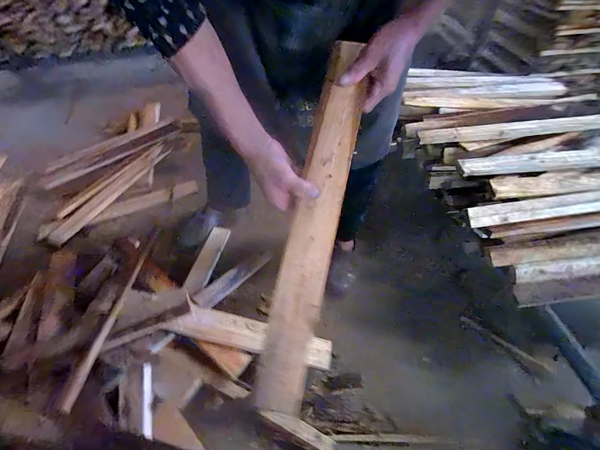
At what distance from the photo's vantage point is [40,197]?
0.959 m

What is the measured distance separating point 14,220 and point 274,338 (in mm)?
1040

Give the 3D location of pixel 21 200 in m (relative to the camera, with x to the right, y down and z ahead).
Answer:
(-0.945, -0.084, 0.937)

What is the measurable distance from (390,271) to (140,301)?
1.949 ft

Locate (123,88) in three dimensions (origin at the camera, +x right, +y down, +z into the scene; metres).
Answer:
(-0.872, -0.674, 1.369)

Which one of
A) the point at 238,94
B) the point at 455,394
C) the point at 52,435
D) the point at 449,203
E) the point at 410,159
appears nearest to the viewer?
the point at 238,94

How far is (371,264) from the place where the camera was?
74.9cm

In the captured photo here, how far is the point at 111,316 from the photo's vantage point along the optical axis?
1.697 ft

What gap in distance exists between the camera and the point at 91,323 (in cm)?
55.6

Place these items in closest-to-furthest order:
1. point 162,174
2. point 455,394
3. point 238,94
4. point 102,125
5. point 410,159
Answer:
point 238,94 < point 455,394 < point 410,159 < point 162,174 < point 102,125

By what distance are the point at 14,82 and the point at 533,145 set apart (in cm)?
210.1

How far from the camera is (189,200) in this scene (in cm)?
93.2

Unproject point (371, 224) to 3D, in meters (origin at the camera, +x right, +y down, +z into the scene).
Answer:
(0.204, -0.003, 0.785)

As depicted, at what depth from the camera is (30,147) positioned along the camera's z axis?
109.8 centimetres

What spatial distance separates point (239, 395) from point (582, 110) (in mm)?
995

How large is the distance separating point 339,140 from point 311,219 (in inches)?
4.45

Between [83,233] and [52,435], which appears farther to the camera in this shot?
[83,233]

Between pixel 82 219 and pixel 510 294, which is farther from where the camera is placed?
pixel 82 219

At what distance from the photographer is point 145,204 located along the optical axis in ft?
3.004

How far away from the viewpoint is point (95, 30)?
50.80 inches

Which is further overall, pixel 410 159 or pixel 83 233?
pixel 83 233

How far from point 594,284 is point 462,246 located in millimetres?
214

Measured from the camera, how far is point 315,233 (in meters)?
0.366
